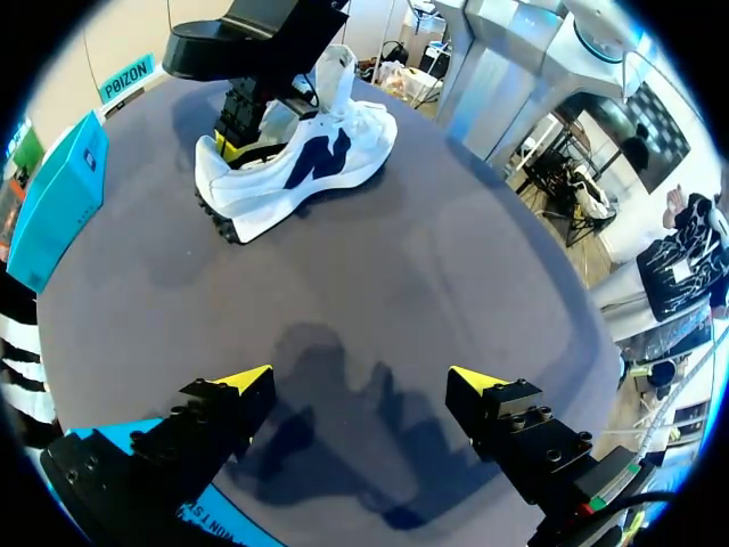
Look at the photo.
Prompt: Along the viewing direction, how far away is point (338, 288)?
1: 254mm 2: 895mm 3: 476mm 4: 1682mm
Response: 1

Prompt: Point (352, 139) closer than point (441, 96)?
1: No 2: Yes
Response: 2

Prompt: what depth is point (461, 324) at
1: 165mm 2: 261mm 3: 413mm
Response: 2

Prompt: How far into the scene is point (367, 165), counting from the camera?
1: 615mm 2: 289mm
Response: 2

